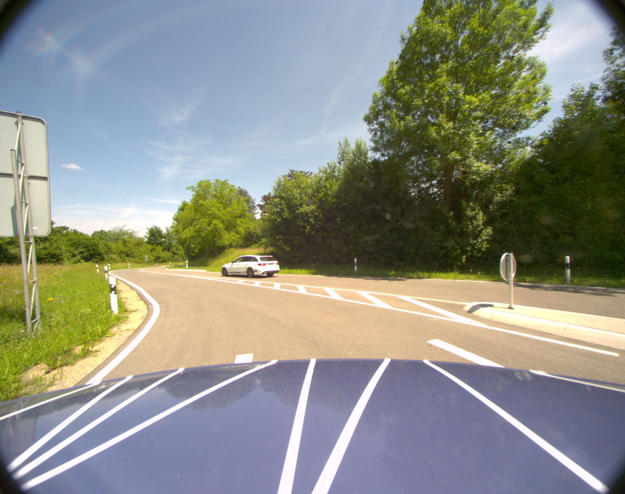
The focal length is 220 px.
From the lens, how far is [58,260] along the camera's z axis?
34.1m

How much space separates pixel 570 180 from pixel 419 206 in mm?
6856

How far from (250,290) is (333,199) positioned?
410 inches

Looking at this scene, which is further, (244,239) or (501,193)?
(244,239)

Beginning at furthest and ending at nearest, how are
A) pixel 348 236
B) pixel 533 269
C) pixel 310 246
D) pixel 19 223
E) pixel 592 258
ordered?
pixel 310 246, pixel 348 236, pixel 533 269, pixel 592 258, pixel 19 223

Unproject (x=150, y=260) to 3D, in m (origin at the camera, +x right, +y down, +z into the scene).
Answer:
(-43.95, 2.98, 59.20)

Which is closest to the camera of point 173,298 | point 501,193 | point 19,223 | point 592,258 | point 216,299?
point 19,223

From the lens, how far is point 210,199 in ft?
97.3

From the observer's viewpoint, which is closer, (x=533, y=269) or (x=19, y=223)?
(x=19, y=223)

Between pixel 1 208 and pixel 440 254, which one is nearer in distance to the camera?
pixel 1 208

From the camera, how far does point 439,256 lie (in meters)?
13.9

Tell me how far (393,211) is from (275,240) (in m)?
11.6

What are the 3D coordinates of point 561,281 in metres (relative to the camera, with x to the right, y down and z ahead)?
(9.76, 1.26, 8.65)

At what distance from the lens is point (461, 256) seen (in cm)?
1215

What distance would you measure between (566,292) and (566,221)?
469cm

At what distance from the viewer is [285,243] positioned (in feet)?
70.3

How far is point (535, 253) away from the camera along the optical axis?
36.3ft

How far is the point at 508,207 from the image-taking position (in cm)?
1162

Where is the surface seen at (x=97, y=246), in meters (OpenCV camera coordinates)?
(-41.51, -0.49, 42.03)

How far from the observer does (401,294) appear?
799 cm

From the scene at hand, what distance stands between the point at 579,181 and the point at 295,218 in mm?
16664

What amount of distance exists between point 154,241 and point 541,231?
82875 millimetres

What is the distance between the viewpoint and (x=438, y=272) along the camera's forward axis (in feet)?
44.1
